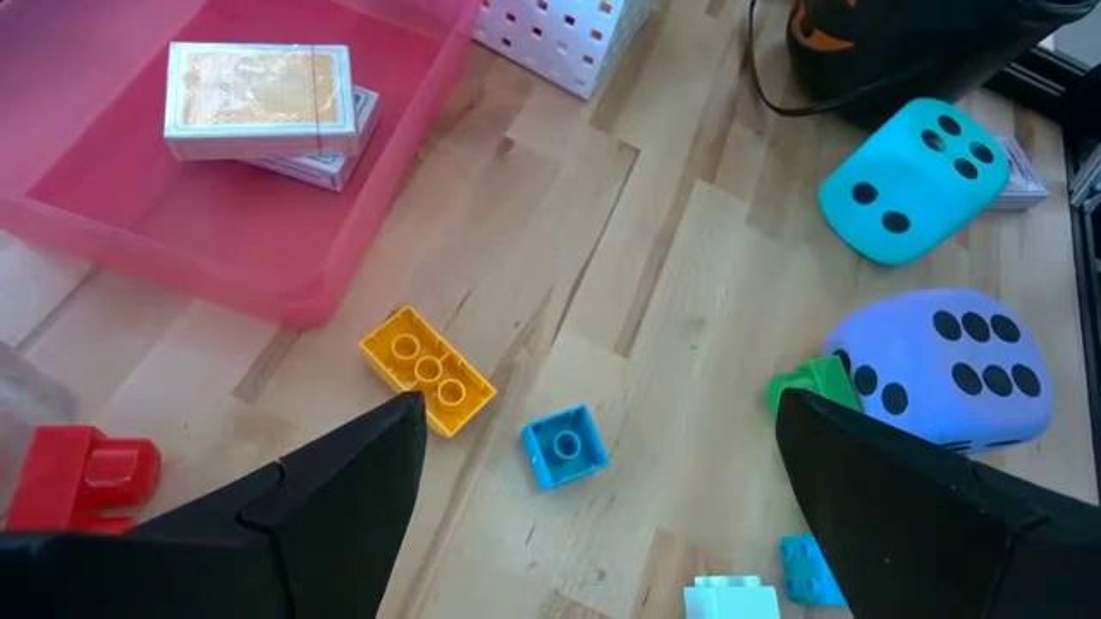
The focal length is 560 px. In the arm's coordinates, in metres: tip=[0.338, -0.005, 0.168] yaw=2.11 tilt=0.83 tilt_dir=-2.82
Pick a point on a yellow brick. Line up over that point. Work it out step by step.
Yellow brick: pixel (429, 368)
Spot straight below the gripper: (491, 515)
Error right in the picture ~ -0.037 m
Error up in the picture ~ 0.067 m
Picture right, in the arm's axes = (cos(yaw), sin(yaw)) = (cos(2.11), sin(2.11)) = (-0.513, 0.858)
Picture up, in the arm's axes = (-sin(yaw), cos(yaw)) = (-0.858, -0.513)
Move = error right * picture right + error up * picture up = -0.037 * (-0.513, 0.858) + 0.067 * (-0.858, -0.513) = (-0.039, -0.066) m
New position = tip + move = (0.338, -0.005) + (-0.039, -0.066) = (0.299, -0.071) m
Distance to move = sqrt((-0.039)**2 + (-0.066)**2) = 0.077 m
Already lined up (within 0.02 m)? 0.077 >= 0.02, so no
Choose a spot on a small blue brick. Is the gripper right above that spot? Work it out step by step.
Small blue brick: pixel (565, 449)
Spot straight below the gripper: (491, 515)
Error right in the picture ~ 0.034 m
Error up in the picture ~ 0.031 m
Picture right, in the arm's axes = (cos(yaw), sin(yaw)) = (cos(2.11), sin(2.11)) = (-0.513, 0.858)
Picture up, in the arm's axes = (-sin(yaw), cos(yaw)) = (-0.858, -0.513)
Move = error right * picture right + error up * picture up = 0.034 * (-0.513, 0.858) + 0.031 * (-0.858, -0.513) = (-0.044, 0.013) m
New position = tip + move = (0.338, -0.005) + (-0.044, 0.013) = (0.294, 0.008) m
Distance to move = sqrt((-0.044)**2 + 0.013**2) = 0.046 m
Lined up (within 0.02 m)? 0.046 >= 0.02, so no
